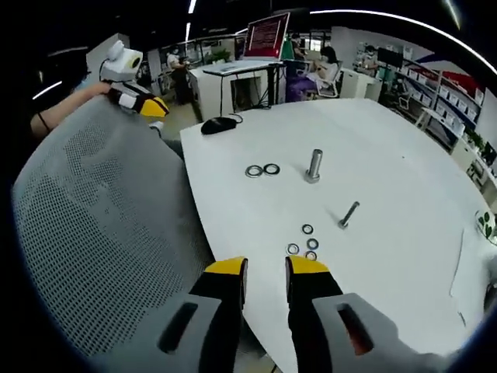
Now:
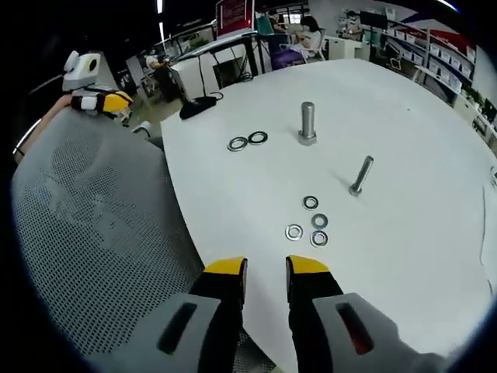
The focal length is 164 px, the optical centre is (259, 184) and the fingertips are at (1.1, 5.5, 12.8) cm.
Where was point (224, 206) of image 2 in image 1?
[238, 223]
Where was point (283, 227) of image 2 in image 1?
[284, 245]
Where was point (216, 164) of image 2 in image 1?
[233, 186]
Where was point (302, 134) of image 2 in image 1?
[308, 173]
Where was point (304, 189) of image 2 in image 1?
[302, 218]
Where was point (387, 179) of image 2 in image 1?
[371, 218]
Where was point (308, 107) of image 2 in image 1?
[318, 154]
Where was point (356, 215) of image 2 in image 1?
[341, 244]
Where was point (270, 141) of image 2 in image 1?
[281, 174]
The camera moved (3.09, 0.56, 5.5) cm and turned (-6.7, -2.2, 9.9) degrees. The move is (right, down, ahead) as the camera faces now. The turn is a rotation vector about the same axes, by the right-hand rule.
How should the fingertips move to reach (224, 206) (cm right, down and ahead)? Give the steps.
In image 1: (238, 223)
Lens distortion: small
Without the rotation = (238, 223) rotated by (6.7, 2.2, -9.9) degrees = (250, 206)
Shift in x = 250 − 224 = 26 px
Pixels from centre = 250 − 259 = -9 px
Depth = (focal length × move right − pixels from centre × move ahead) / shift = (164 × 3.09 − (-9) × 5.5) / 26 = (506.76 − (-49.5)) / 26 = 556.26 / 26 = 21.4 cm
Right of the camera = (x − centre x) × depth / focal length = (224 − 259) × 21.4 / 164 = -4.6 cm
Down from the camera = (y − centre y) × depth / focal length = (206 − 184) × 21.4 / 164 = 2.9 cm
From the fingertips = (right, down, depth) − fingertips = (-4.6, 2.9, 21.4) − (1.1, 5.5, 12.8) = (-5.7, -2.6, 8.6) cm
Between the fingers? no
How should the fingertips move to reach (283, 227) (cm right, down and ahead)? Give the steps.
In image 1: (284, 245)
Lens distortion: too large to triangulate
Depth ≈ 17.9 cm
Right of the camera = (x − centre x) × depth / focal length = (283 − 259) × 17.9 / 164 = 2.6 cm
Down from the camera = (y − centre y) × depth / focal length = (227 − 184) × 17.9 / 164 = 4.7 cm
From the fingertips = (right, down, depth) − fingertips = (2.6, 4.7, 17.9) − (1.1, 5.5, 12.8) = (1.5, -0.8, 5.1) cm
Between the fingers? no
